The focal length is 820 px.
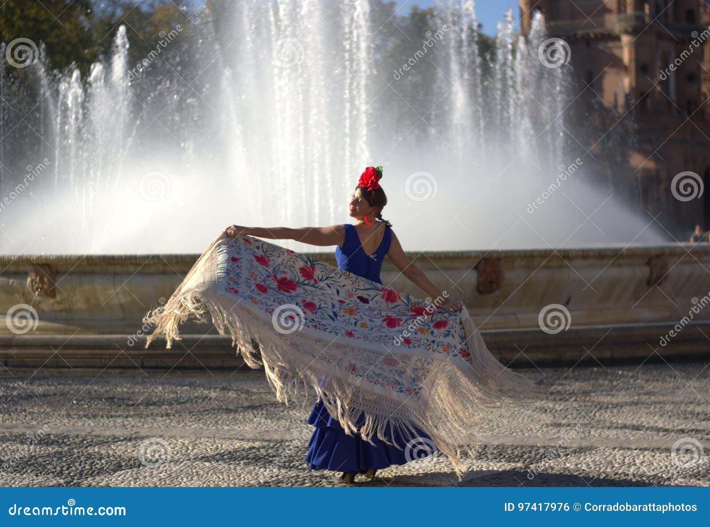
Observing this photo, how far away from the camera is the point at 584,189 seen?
32406 mm

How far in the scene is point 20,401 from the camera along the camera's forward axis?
19.3 ft

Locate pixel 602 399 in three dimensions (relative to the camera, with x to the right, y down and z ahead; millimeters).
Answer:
(1794, 981, 5938)

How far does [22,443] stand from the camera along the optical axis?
4.70m

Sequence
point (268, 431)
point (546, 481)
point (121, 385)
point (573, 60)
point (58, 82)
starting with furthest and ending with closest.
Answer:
1. point (573, 60)
2. point (58, 82)
3. point (121, 385)
4. point (268, 431)
5. point (546, 481)

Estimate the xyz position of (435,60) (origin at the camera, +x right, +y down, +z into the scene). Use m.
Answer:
(2.88, -7.29, 29.52)

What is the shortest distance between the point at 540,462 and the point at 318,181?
10561 millimetres

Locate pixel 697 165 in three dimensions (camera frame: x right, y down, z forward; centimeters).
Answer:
(1818, -520, 4356)

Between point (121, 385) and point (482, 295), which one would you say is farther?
point (482, 295)

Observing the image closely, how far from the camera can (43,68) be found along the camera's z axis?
80.5ft

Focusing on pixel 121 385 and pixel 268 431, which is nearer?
pixel 268 431

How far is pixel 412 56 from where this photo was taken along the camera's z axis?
3173 cm

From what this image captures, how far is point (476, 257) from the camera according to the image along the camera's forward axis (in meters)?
7.55

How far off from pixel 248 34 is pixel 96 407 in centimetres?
1371

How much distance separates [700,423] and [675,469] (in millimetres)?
1160

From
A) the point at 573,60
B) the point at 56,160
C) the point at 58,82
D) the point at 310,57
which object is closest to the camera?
the point at 310,57

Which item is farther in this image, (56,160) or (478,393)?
(56,160)

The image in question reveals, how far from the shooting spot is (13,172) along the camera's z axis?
24.9 meters

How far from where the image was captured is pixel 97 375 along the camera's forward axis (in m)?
6.88

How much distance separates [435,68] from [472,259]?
2229 centimetres

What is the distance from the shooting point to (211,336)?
704cm

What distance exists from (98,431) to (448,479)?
2.25m

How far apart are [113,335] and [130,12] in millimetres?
22982
